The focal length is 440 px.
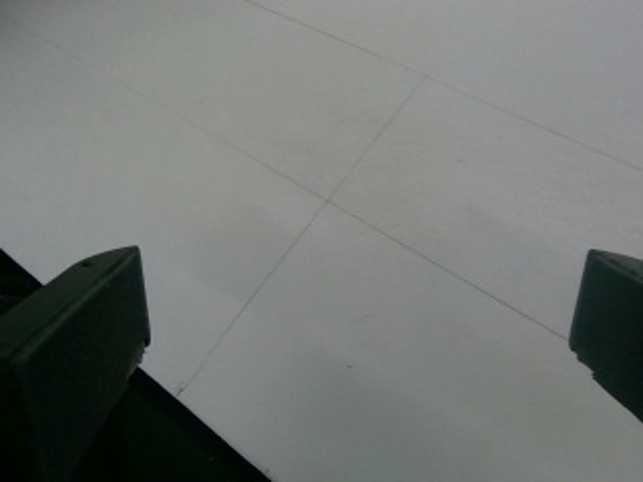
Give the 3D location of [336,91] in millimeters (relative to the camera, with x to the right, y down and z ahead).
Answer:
(8, -82, 238)

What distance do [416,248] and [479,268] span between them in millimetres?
28

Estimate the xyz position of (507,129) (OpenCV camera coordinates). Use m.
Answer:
(0.093, -0.056, 0.219)

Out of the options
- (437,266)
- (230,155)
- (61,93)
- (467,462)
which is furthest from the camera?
(61,93)

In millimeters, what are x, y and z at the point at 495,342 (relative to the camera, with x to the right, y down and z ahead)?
(71, 41, 178)

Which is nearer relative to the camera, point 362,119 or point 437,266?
point 437,266

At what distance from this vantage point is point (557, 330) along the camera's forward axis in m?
0.178

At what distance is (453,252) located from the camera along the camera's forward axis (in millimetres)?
196

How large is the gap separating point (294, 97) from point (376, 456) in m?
0.180

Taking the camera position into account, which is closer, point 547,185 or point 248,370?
point 248,370

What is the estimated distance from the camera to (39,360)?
6.0 centimetres

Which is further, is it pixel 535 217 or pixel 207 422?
pixel 535 217

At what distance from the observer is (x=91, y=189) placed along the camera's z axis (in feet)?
0.739

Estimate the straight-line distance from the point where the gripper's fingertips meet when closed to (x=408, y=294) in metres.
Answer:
0.084

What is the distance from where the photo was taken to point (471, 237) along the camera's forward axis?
0.197m

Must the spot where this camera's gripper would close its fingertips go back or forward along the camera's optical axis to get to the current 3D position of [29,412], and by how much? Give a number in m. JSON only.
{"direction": "back", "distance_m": 0.055}

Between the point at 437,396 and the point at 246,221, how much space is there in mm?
115

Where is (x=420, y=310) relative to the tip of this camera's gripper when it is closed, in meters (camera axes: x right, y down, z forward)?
(0.035, 0.023, 0.074)

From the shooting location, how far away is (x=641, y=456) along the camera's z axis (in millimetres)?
159

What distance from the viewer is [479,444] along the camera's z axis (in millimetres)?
164

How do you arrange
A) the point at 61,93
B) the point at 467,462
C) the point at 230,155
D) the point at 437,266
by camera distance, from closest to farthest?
the point at 467,462 < the point at 437,266 < the point at 230,155 < the point at 61,93

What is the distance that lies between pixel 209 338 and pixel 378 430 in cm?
8.0

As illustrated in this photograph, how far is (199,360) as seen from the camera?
0.185 metres

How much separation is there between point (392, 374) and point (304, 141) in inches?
4.82

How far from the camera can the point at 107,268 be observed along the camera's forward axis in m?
0.082

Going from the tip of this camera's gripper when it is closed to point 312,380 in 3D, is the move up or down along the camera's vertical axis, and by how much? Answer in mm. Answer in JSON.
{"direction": "down", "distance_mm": 51}

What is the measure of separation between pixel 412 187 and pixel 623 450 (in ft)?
0.434
